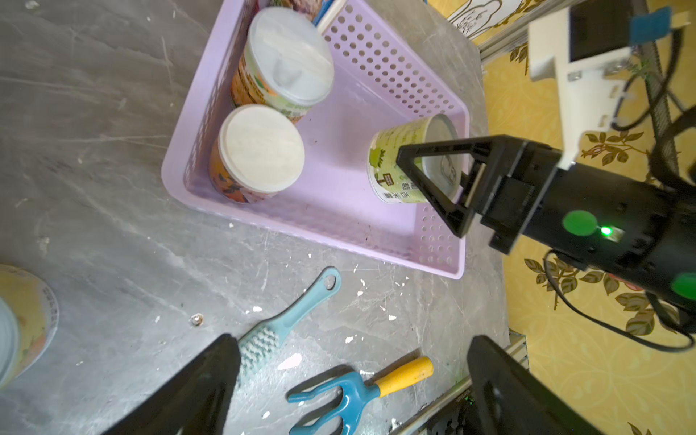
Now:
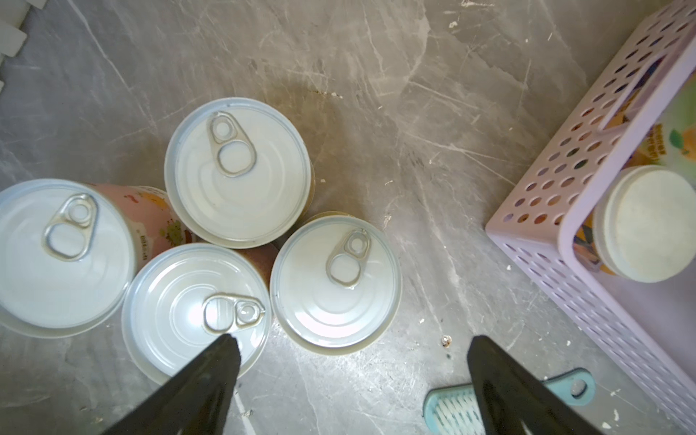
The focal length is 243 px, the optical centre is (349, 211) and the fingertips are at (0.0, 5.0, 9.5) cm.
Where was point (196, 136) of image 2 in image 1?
out of view
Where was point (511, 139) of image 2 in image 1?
[176, 114]
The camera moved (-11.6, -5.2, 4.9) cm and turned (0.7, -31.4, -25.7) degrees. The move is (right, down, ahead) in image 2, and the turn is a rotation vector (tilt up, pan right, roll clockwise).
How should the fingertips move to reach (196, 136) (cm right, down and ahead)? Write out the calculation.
In image 1: out of view, so can't triangulate
Depth by eye ≈ 12.8 cm
Right of the camera ≈ -8.1 cm
Down from the camera ≈ -3.7 cm
From the fingertips = (right, down, depth) − fingertips = (-8.1, -3.7, 12.8) − (0.0, 5.0, 9.5) = (-8.1, -8.7, 3.3) cm
If I closed now, would that point be between the fingertips? no
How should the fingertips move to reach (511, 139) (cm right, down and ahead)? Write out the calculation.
In image 1: (176, 114)
Lens distortion: small
Corrected for the turn = (176, 114) rotated by (-0.7, 31.4, 25.7) degrees = (375, 103)
Disparity in x = 375 − 511 = -136 px
Pixels from centre = 375 − 349 = 26 px
Depth = (focal length × move right − pixels from centre × move ahead) ÷ disparity = (243 × (-11.6) − 26 × 4.9) ÷ (-136) = (-2818.8 − 127.4) ÷ (-136) = -2946.2 ÷ (-136) = 21.7 cm
Right of the camera ≈ 14.4 cm
Down from the camera ≈ -6.0 cm
From the fingertips = (right, down, depth) − fingertips = (14.4, -6.0, 21.7) − (0.0, 5.0, 9.5) = (14.4, -11.0, 12.2) cm
If I closed now, would that point be between the fingertips? no
